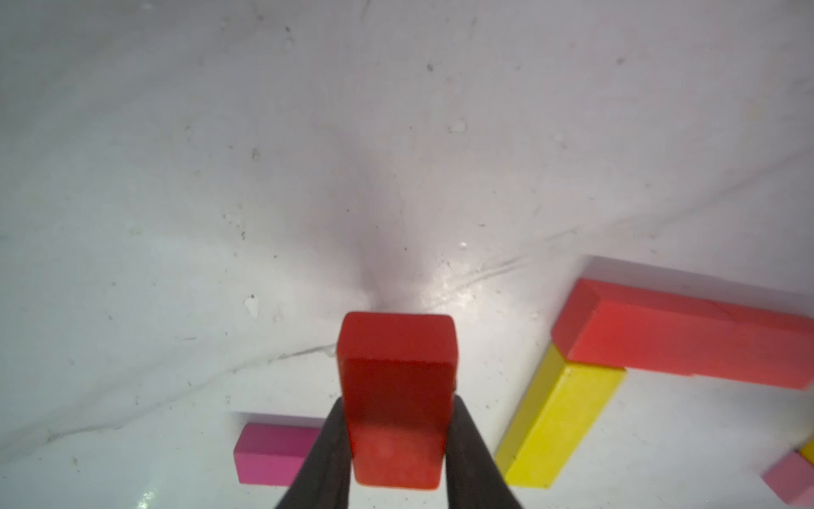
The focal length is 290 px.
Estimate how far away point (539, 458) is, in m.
0.150
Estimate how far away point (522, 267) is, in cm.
11.7
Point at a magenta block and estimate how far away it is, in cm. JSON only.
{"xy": [272, 448], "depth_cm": 14.8}
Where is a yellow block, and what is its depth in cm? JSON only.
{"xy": [569, 393], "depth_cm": 12.8}
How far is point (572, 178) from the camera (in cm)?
10.1
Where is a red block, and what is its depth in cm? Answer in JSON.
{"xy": [397, 352], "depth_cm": 6.9}
